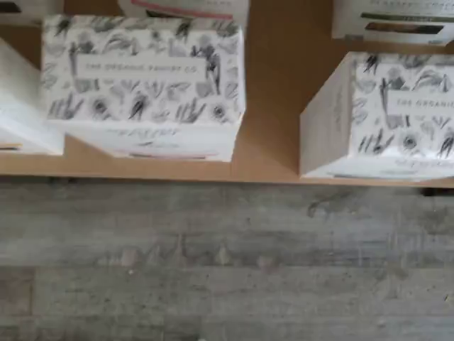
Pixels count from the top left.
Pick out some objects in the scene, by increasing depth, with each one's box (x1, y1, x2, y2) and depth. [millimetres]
1. white patterned cardboard box: [42, 16, 245, 162], 256 mm
2. white patterned cardboard box: [300, 53, 454, 180], 256 mm
3. white patterned cardboard box: [0, 40, 64, 155], 344 mm
4. white patterned cardboard box: [333, 0, 454, 45], 402 mm

